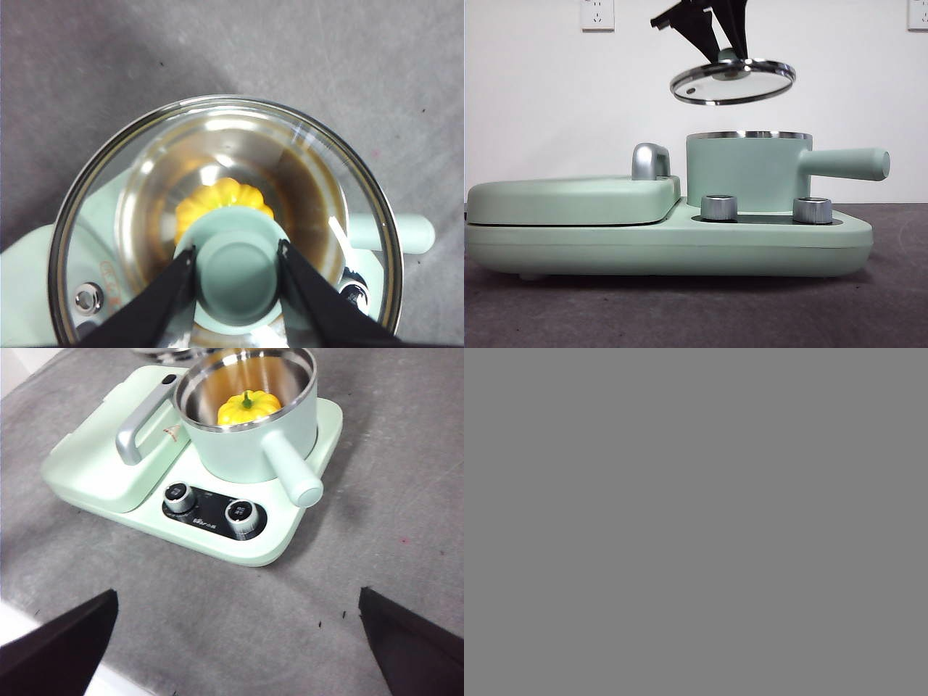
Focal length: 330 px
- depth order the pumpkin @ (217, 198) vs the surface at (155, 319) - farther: the pumpkin @ (217, 198)
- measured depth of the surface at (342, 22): 42.0 cm
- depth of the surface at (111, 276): 15.7 cm
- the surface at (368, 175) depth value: 16.3 cm
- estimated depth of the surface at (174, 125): 16.0 cm
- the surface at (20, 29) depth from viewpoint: 35.8 cm
